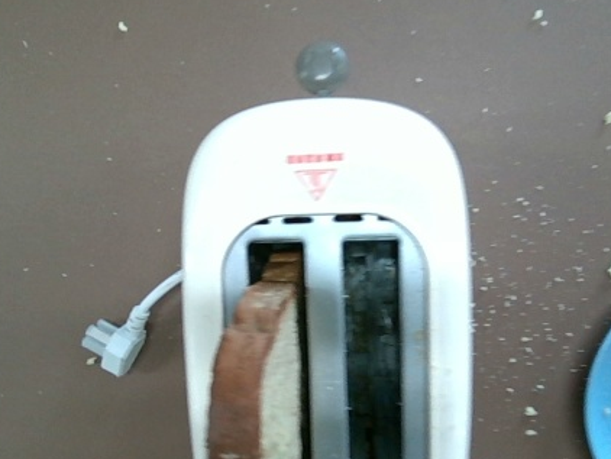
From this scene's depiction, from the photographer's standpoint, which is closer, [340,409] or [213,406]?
[213,406]

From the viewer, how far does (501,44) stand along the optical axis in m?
0.388

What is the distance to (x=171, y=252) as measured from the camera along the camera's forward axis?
1.339 ft

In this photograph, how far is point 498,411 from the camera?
0.397 metres

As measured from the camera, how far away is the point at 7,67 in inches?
16.19

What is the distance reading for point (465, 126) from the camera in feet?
1.286

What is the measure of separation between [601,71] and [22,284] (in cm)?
43.9

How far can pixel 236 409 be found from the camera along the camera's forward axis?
175mm

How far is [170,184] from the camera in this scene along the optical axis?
406mm

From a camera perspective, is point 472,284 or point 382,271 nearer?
point 382,271

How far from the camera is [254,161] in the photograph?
23.8cm

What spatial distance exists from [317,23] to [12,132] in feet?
0.755

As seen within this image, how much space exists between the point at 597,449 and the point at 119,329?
0.344m

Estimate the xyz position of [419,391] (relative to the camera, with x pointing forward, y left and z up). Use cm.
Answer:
(24.1, -5.0, -7.1)

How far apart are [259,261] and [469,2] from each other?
0.253 metres

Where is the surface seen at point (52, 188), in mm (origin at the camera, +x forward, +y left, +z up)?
(412, 181, 28)

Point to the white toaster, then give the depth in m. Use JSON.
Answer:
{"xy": [326, 173], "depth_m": 0.238}

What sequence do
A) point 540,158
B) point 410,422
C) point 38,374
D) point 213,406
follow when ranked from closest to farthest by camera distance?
1. point 213,406
2. point 410,422
3. point 540,158
4. point 38,374
